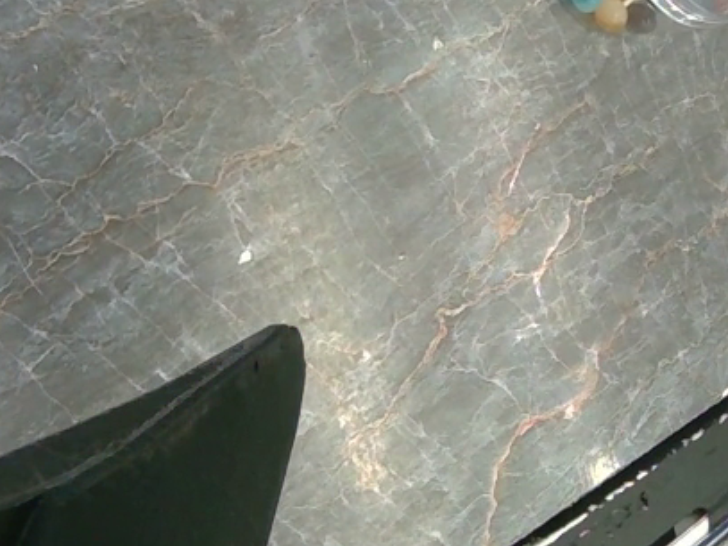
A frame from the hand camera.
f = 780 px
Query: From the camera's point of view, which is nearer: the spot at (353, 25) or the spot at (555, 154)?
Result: the spot at (353, 25)
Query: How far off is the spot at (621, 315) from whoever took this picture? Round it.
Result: 35 cm
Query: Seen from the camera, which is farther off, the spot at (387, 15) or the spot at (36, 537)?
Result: the spot at (387, 15)
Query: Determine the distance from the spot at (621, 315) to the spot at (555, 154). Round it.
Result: 8 cm
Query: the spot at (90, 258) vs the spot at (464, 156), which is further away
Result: the spot at (464, 156)
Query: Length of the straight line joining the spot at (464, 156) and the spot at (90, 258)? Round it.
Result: 14 cm
